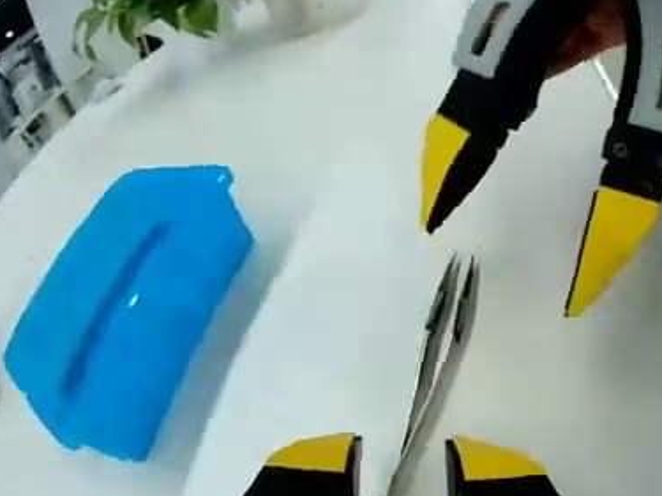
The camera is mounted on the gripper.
Report the depth value at the surface at [463, 133]. around 12.5cm
Please verify whether the lens is less than 20cm from the surface at [491, 22]. Return a boolean. true
How far is the surface at [288, 163] from where the picture was taken? around 28.3cm
If you measured from the camera, would the surface at [207, 168] or the surface at [484, 435] be closer? the surface at [484, 435]
Could you estimate how far the surface at [191, 419] is from the camera? around 16.7cm
Find the depth of the surface at [161, 263]. around 24.9cm
